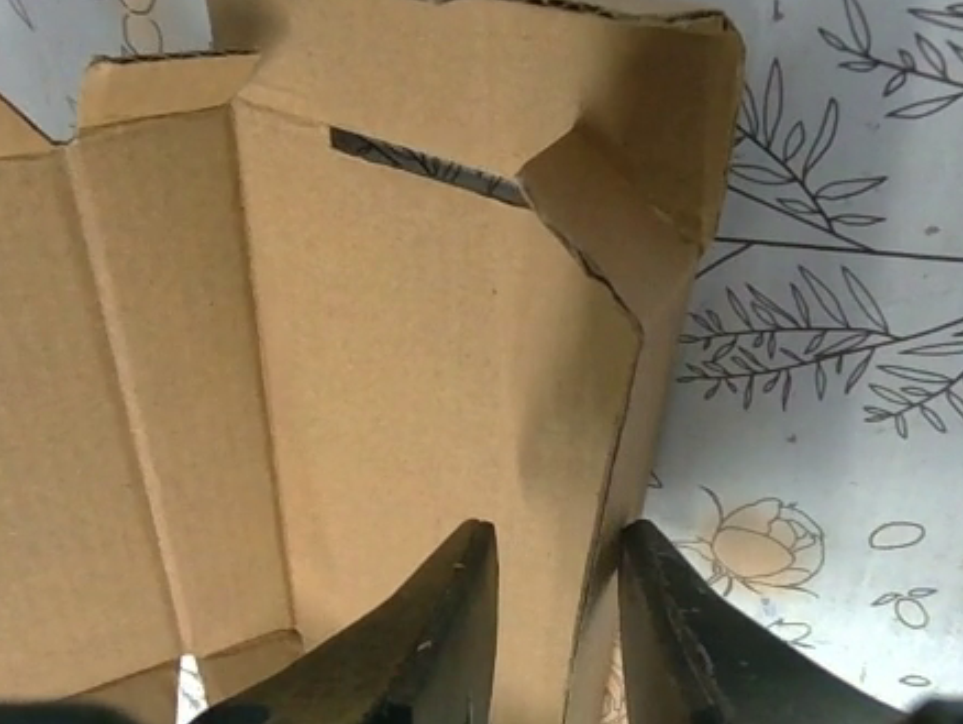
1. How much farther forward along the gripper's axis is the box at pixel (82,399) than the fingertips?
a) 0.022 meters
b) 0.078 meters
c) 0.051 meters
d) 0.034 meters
a
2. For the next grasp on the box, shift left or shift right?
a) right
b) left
b
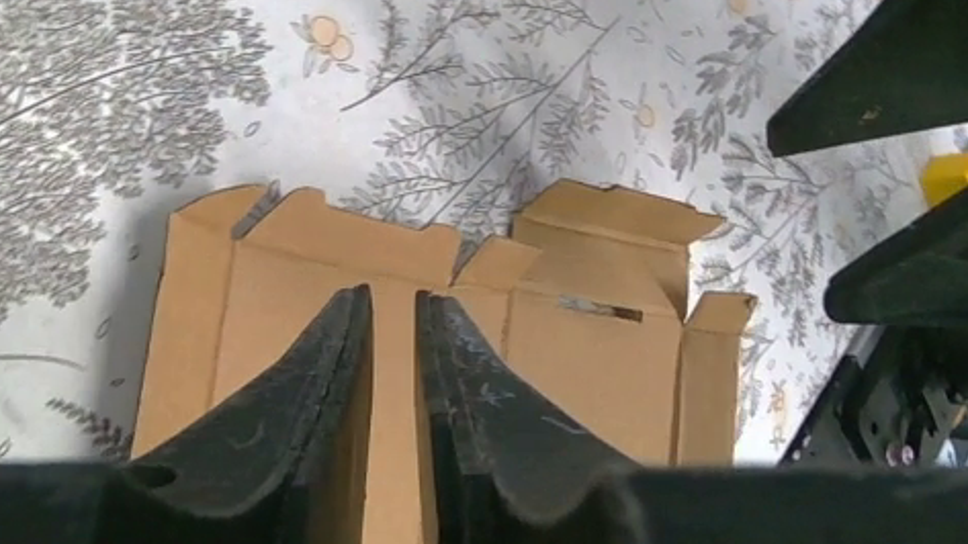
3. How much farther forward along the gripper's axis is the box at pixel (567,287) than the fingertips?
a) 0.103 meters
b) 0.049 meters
a
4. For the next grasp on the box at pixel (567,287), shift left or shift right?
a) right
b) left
a
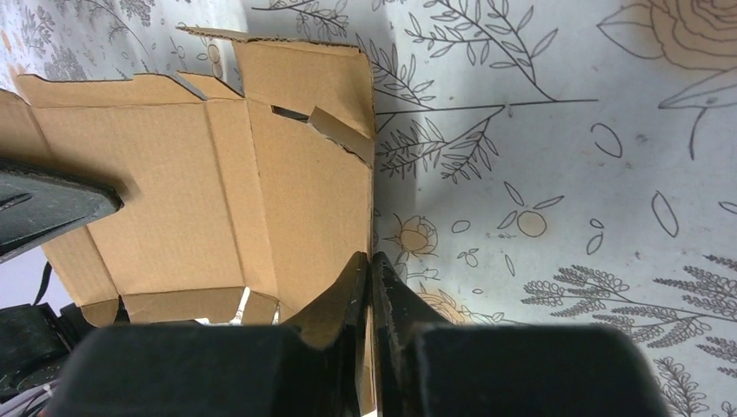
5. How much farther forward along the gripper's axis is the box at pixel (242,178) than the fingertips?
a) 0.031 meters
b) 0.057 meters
b
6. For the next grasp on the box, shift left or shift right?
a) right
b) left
b
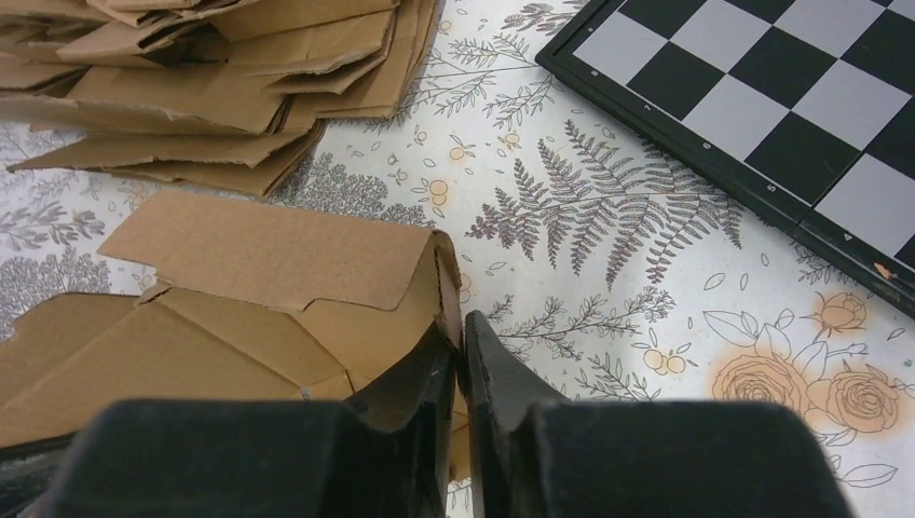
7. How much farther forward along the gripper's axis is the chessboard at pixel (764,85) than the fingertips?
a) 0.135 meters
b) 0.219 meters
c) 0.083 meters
a
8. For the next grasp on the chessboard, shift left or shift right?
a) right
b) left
a
